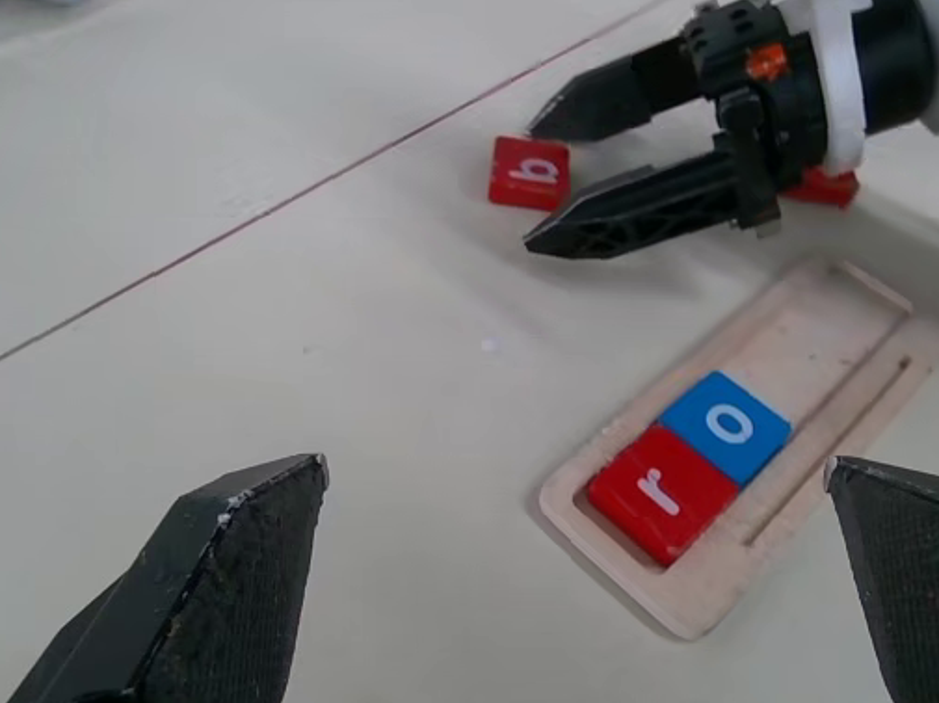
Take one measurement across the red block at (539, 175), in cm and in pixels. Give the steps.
Actual size ≈ 3.0 cm
Endpoints: (493, 169), (569, 179)
Apparent size = √((569 - 493)² + (179 - 169)²) = 77 px
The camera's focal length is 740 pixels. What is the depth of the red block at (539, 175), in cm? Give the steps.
Distance = focal length × actual size / apparent size = 740 × 3.0 / 77 = 28.8 cm
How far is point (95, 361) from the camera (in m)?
0.219
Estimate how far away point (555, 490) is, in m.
0.210
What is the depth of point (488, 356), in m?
0.240
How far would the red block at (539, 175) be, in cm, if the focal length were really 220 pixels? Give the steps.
Distance = focal length × actual size / apparent size = 220 × 3.0 / 77 = 8.6 cm
